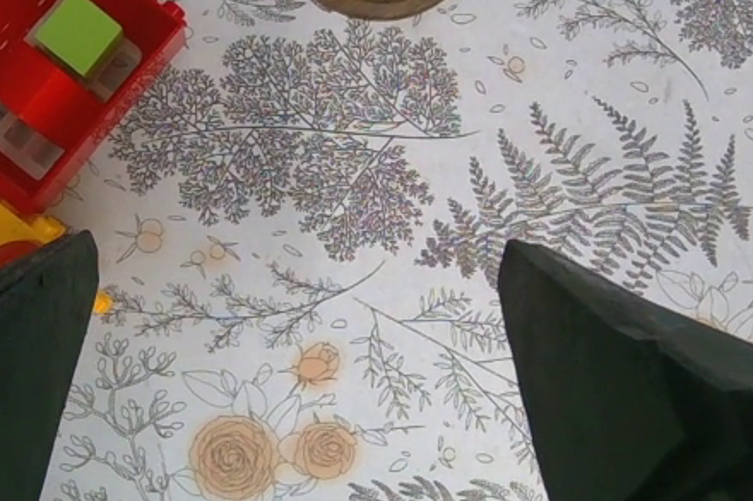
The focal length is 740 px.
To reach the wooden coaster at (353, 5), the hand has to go right.
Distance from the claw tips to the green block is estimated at 182 mm.
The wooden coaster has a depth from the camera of 324 mm.
